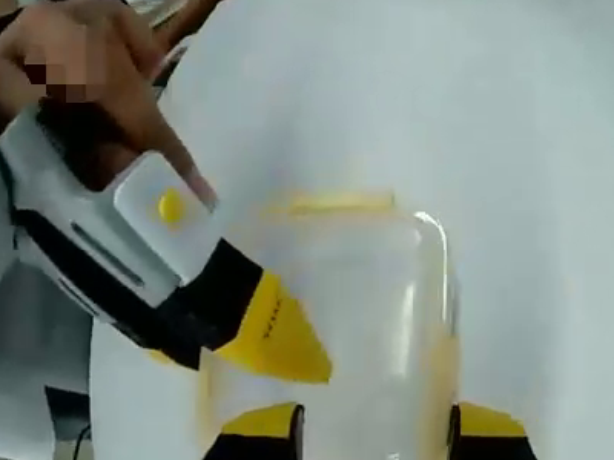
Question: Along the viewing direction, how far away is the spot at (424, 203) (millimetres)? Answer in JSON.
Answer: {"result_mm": 202}

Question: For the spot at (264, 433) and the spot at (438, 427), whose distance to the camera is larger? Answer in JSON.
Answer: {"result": "spot at (438, 427)"}

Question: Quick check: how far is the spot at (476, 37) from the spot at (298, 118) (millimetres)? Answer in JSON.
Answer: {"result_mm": 187}

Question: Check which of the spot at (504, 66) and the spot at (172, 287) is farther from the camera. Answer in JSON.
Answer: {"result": "spot at (504, 66)"}

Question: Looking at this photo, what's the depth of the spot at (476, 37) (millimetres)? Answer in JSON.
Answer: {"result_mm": 236}

